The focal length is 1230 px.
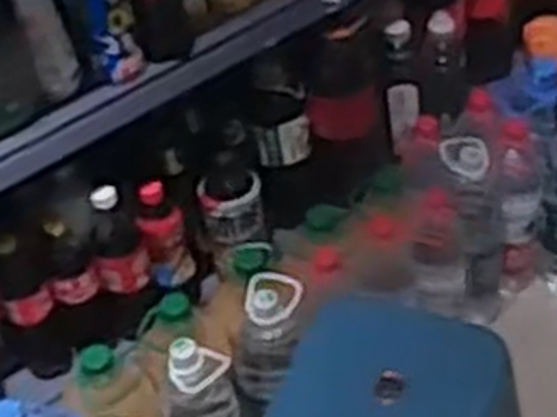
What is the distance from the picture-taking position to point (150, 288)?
5.469 ft

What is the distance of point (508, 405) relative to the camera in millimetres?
1511

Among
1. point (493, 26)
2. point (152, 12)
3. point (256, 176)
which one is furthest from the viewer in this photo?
point (493, 26)

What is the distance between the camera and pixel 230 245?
1734 mm

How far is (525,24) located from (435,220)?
19.99 inches

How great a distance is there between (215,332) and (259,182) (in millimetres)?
215

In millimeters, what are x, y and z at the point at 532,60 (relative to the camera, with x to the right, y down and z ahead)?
(410, -240, 1963)

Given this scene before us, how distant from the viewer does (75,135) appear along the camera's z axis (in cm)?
155.0

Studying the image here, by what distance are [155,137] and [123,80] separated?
0.114 meters

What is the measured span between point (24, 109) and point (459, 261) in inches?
25.58

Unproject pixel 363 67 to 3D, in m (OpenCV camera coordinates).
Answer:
(0.122, -0.201, 1.749)

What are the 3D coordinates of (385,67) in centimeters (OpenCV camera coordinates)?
(15.5, -20.4, 177.1)

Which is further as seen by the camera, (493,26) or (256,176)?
(493,26)

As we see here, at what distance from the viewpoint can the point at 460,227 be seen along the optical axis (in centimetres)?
172.3

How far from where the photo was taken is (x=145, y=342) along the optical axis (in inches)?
62.44

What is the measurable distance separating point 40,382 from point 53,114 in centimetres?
40.4

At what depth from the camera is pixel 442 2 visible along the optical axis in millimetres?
1768

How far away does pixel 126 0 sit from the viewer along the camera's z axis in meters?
1.486

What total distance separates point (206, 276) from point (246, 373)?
23.1 centimetres

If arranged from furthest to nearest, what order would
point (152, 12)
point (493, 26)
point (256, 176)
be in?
point (493, 26), point (256, 176), point (152, 12)

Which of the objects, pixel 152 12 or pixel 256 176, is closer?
pixel 152 12

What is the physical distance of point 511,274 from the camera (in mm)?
1981
